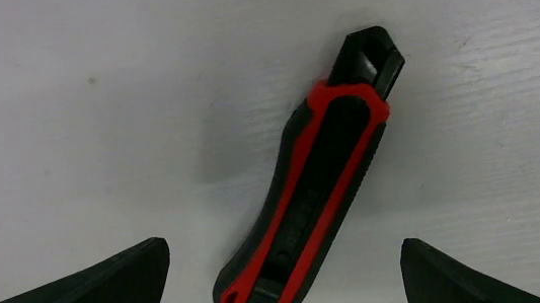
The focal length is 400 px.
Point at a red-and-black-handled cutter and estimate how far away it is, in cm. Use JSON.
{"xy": [311, 199], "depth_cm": 15.3}
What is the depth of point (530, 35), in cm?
12.5
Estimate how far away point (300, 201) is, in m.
0.155
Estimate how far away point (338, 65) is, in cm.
13.0
